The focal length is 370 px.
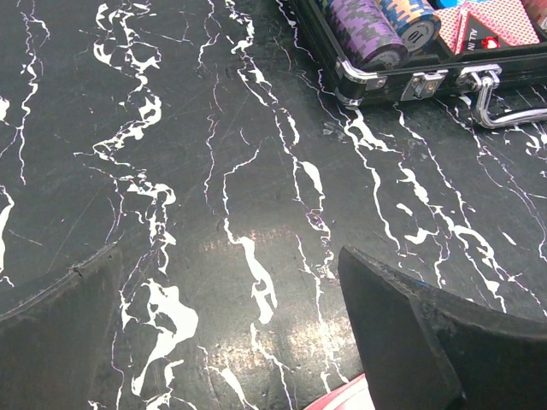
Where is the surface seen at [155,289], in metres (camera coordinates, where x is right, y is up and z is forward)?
(-0.066, -0.047, 0.201)

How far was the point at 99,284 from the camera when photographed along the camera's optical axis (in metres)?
0.120

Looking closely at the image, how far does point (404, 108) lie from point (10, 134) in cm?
29.1

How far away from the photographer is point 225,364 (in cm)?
18.8

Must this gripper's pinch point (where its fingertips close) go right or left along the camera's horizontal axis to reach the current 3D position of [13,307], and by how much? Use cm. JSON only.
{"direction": "left", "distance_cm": 4.0}

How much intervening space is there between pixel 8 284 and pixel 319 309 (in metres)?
0.173

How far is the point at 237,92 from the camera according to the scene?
11.25 inches

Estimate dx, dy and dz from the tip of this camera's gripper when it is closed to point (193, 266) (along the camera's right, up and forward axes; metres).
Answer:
(-0.029, -0.017, 0.063)

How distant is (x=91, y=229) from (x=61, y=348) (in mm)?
132

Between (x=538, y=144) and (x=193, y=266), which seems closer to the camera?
(x=193, y=266)

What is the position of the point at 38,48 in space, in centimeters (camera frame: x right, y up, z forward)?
(-18.8, 12.6, 27.8)

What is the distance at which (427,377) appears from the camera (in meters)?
0.085

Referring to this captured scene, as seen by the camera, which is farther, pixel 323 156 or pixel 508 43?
pixel 508 43

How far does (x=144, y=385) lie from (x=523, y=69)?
1.143 ft

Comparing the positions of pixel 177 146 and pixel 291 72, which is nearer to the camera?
pixel 177 146

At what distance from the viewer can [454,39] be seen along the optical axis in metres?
0.329

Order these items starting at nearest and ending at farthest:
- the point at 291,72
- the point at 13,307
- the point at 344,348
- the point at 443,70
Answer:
the point at 13,307 → the point at 344,348 → the point at 443,70 → the point at 291,72

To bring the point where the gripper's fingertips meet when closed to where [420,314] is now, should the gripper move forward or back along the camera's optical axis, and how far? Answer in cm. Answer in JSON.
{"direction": "back", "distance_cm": 6.0}

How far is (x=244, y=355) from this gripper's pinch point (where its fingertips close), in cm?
7.4

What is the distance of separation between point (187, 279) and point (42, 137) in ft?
0.471

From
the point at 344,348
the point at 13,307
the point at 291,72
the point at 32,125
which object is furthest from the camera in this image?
the point at 291,72

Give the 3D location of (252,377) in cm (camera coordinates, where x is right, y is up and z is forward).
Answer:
(-1.1, -8.8, 18.8)

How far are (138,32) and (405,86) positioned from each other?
0.718 feet

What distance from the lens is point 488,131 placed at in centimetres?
30.6

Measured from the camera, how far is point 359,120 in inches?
11.43

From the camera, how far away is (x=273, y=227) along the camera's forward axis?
23.3 centimetres

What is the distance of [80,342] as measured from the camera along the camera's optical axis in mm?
105
